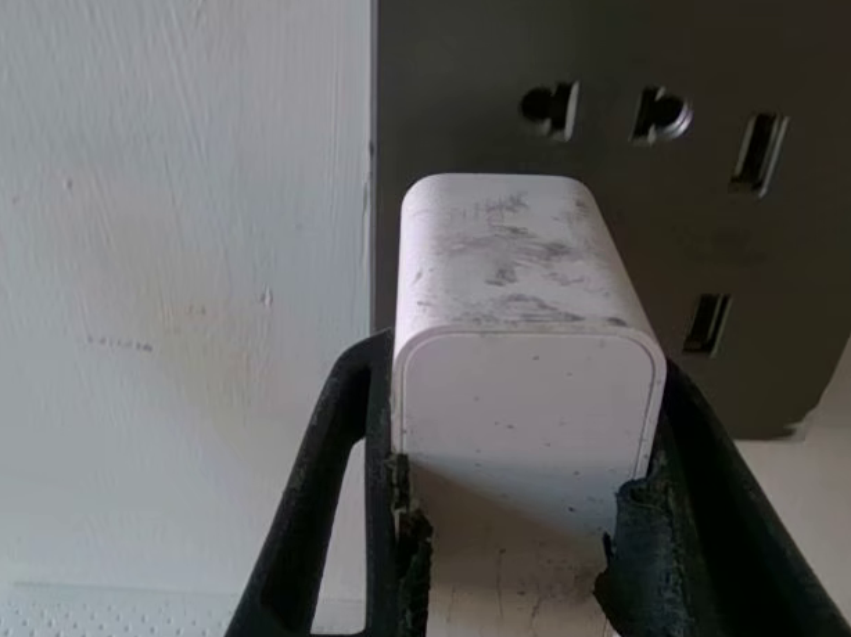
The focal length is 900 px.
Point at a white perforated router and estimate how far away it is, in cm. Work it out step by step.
Position in the image: (530, 367)
Opposite edges: (394, 430), (653, 430)
Span in the image = 653 - 394 = 259 px
True span ≈ 2.9 cm
Depth = focal length * true span / span in the image = 900 * 2.9 / 259 = 10.1 cm
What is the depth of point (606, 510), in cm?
10.8
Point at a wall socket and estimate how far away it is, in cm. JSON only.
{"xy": [721, 83], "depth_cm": 13.7}
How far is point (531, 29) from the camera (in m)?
0.13
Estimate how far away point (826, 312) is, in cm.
16.4
